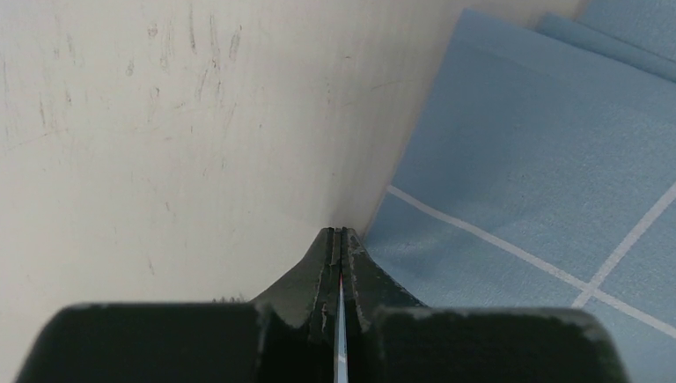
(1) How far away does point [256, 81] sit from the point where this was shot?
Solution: Around 145 millimeters.
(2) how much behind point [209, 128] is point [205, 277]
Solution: Around 36 millimeters.
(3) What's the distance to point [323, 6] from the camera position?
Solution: Around 126 millimeters.
